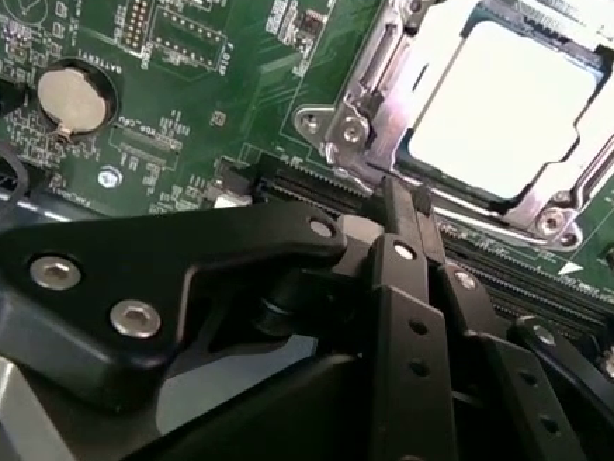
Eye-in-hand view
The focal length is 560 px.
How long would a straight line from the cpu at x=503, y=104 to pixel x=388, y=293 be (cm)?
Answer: ~8.3 centimeters
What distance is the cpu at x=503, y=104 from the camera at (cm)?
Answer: ~15.1 centimeters
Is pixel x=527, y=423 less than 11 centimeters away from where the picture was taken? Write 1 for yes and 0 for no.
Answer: 1
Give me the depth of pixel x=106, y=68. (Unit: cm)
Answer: ~17.0 centimeters
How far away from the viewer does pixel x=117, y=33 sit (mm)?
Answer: ~163 millimeters
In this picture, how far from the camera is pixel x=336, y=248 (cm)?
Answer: ~11.0 centimeters
